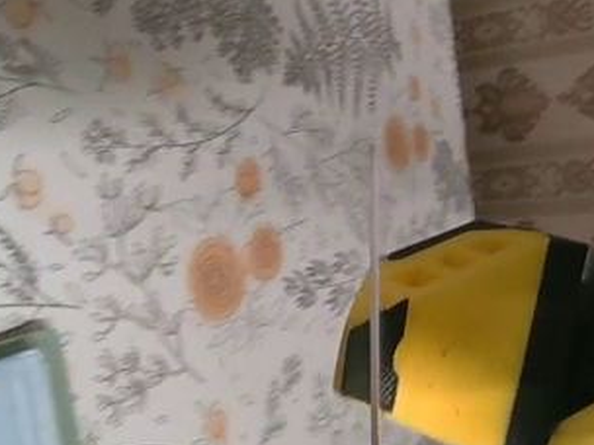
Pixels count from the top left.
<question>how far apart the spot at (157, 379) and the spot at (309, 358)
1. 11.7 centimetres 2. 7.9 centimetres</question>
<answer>1</answer>
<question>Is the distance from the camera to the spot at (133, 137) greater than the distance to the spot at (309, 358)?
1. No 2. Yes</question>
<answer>1</answer>
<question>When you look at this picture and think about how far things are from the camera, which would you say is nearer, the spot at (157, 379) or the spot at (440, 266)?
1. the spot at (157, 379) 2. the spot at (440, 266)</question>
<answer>2</answer>
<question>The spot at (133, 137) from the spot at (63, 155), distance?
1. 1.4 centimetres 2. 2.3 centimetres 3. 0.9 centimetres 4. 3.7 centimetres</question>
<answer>4</answer>
